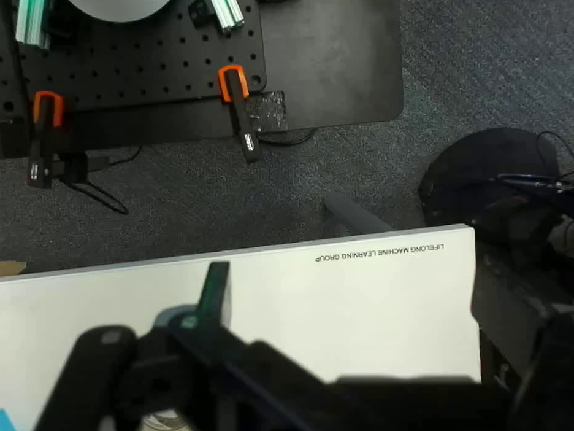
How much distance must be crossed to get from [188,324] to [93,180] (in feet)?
4.290

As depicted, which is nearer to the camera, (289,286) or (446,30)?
(289,286)

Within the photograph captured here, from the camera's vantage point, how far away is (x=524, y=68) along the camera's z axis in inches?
51.74

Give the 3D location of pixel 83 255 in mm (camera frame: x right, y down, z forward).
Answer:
(-615, 122, 1329)

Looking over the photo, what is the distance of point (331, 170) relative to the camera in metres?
1.333

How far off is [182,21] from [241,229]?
88.1 cm

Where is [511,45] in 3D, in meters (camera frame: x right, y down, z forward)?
(0.626, -0.474, 1.299)

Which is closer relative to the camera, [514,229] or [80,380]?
[80,380]

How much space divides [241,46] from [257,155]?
4.93 inches

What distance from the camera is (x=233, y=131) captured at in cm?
53.9

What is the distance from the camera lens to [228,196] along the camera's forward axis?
52.23 inches

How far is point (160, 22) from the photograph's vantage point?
0.503m

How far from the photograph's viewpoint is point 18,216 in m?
1.303

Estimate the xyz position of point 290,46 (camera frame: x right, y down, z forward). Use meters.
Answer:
(0.003, -0.197, 0.527)

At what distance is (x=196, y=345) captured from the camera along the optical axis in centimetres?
10.5

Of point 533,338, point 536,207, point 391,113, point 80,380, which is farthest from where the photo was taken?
point 536,207

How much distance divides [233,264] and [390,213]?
892 millimetres

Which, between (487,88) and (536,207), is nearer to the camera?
(536,207)

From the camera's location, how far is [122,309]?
0.559m

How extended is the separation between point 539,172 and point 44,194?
57.07 inches

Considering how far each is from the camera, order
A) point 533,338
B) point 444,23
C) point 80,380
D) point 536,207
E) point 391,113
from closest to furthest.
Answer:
point 80,380
point 533,338
point 391,113
point 536,207
point 444,23

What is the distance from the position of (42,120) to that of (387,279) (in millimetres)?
450

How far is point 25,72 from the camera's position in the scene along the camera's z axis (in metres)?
0.501
